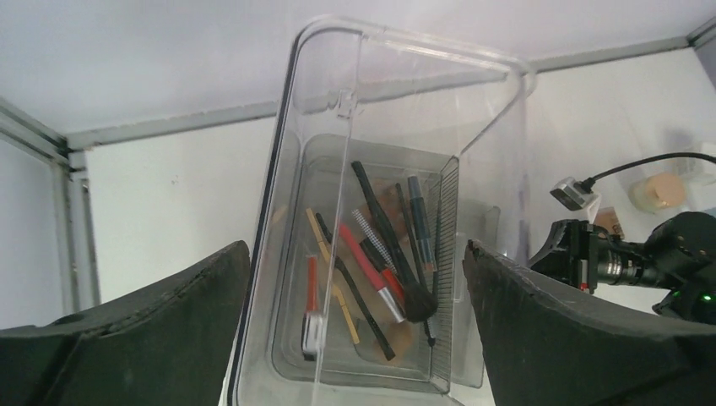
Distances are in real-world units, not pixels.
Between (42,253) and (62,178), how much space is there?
110 millimetres

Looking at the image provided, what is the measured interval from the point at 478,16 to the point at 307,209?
0.358 m

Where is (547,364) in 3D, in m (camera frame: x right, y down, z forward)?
(0.043, 0.037, 0.083)

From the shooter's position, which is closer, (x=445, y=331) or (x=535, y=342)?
(x=535, y=342)

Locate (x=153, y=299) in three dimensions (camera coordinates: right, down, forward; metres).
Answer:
(-0.049, 0.023, 0.086)

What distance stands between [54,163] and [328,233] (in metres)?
0.416

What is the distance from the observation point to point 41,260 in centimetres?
45.5

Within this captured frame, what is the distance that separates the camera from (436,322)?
0.384m

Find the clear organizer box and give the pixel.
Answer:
(486, 127)

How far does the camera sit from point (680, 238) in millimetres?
385

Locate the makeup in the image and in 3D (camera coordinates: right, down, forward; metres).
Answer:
(365, 264), at (0.006, 0.065, 0.397)

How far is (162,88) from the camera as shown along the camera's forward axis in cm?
47.2

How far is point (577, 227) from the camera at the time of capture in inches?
17.98

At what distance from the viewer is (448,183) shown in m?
0.428

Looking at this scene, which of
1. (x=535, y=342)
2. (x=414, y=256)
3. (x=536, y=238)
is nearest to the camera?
(x=535, y=342)

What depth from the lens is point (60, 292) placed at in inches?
18.80

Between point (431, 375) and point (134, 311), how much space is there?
1.200 ft

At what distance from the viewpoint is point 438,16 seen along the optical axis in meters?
0.477

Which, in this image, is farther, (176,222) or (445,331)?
(176,222)
